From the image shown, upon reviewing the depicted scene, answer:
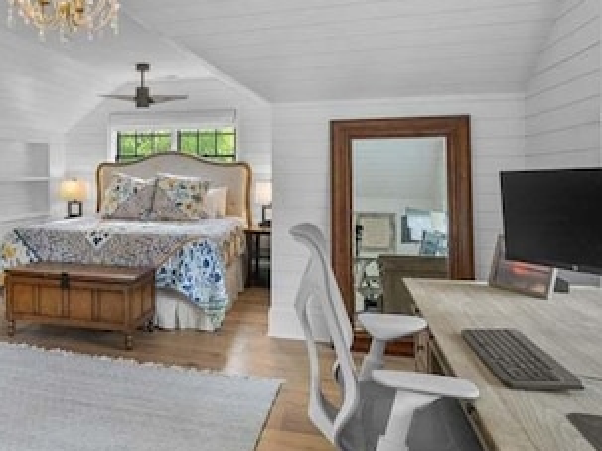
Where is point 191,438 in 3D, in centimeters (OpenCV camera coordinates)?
(-51, 96, 241)

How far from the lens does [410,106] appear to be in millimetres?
3817

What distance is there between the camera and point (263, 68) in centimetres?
349

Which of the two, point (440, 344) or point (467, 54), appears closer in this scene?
point (440, 344)

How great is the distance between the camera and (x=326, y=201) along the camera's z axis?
3918 mm

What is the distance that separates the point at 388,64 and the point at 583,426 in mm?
2597

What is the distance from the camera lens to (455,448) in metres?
1.52

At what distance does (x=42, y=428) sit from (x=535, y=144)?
3135 mm

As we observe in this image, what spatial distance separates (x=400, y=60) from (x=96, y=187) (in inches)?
163

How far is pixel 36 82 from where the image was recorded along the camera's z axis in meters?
4.50

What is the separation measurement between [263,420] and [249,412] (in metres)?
0.10

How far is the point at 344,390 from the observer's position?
59.1 inches

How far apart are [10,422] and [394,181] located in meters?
2.81

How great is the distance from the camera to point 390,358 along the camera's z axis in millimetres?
3852

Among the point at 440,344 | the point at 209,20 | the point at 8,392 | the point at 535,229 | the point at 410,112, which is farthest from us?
the point at 410,112

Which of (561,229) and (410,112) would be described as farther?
(410,112)

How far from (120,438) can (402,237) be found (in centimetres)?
235

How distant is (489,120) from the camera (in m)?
3.78

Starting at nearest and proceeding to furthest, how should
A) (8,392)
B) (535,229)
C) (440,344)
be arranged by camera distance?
(440,344), (535,229), (8,392)

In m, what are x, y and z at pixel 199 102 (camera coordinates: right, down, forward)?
(-1.20, -1.44, 5.95)

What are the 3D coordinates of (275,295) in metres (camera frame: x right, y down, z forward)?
(-0.23, 0.51, 4.02)

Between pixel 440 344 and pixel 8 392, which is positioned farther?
pixel 8 392

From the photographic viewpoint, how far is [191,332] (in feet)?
12.9
